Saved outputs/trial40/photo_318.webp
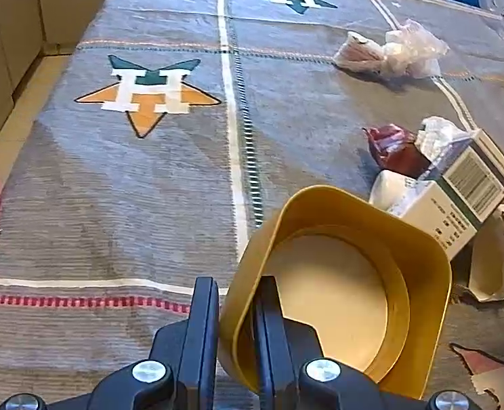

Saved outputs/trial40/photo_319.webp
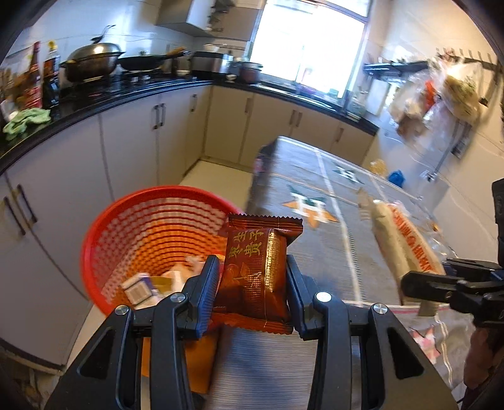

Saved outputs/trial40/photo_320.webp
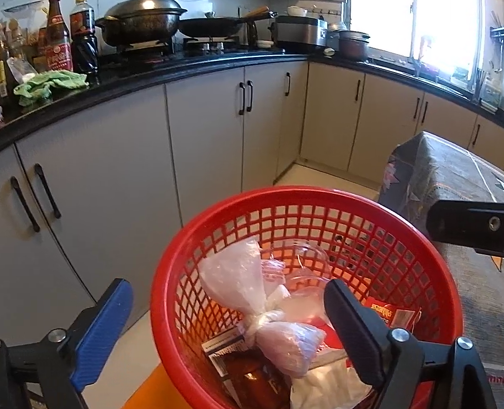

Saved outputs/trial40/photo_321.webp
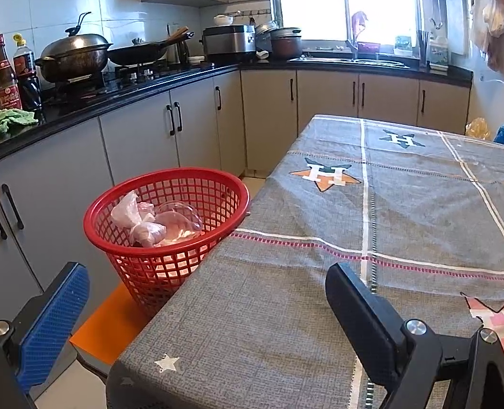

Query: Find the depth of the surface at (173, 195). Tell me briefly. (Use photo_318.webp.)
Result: Somewhere near 0.230 m.
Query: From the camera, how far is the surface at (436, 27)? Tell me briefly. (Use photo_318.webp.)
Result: Depth: 0.477 m.
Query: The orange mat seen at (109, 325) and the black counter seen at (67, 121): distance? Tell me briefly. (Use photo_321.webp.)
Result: About 0.574 m apart.
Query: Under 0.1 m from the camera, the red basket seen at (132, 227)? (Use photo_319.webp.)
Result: no
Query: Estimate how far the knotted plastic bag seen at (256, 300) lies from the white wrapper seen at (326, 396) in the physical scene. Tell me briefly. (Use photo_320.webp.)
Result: They're about 0.086 m apart.
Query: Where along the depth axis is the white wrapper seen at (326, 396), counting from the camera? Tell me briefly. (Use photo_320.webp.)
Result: 0.130 m.
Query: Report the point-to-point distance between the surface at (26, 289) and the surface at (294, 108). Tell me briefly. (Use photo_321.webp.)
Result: The distance is about 1.627 m.
